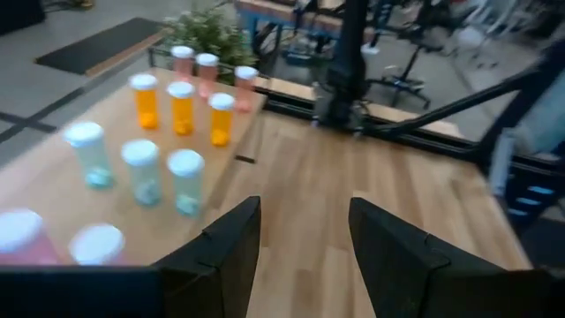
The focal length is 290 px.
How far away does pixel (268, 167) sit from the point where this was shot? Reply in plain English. About 56.3 cm.
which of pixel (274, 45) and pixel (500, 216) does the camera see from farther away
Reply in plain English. Looks like pixel (274, 45).
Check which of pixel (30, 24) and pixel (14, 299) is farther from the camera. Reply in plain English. pixel (30, 24)
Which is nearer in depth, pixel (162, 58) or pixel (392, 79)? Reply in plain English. Pixel (162, 58) is closest.
